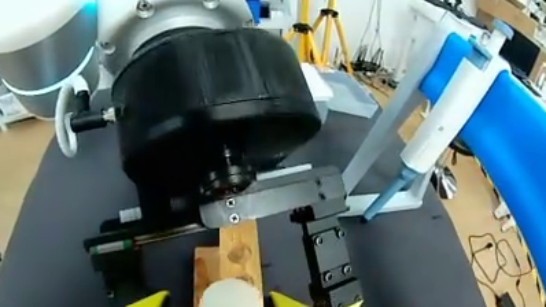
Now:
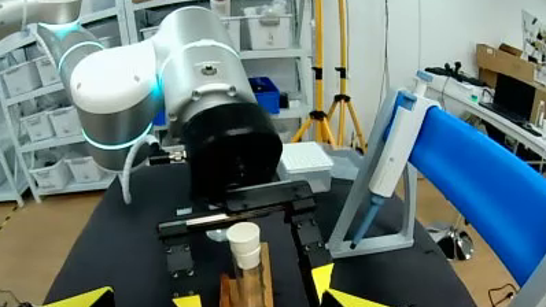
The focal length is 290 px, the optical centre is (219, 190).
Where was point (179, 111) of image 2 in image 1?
[117, 37]
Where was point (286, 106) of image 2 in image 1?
[267, 16]
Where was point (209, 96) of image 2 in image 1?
[169, 10]
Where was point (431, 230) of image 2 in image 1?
hidden
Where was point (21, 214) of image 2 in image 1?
out of view
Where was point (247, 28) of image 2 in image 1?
out of view
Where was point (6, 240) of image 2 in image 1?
out of view
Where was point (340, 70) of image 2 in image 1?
out of view
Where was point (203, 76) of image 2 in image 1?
out of view
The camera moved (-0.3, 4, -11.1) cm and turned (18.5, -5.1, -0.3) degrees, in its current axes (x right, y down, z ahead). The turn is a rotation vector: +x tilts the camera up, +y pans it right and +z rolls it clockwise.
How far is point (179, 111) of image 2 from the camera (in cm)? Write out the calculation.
Match in image 1: (117, 37)
Lens distortion: too large to triangulate
Depth by eye ≈ 26.8 cm
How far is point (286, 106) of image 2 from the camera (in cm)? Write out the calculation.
Match in image 1: (267, 16)
Lens distortion: too large to triangulate
Depth by eye ≈ 191.6 cm
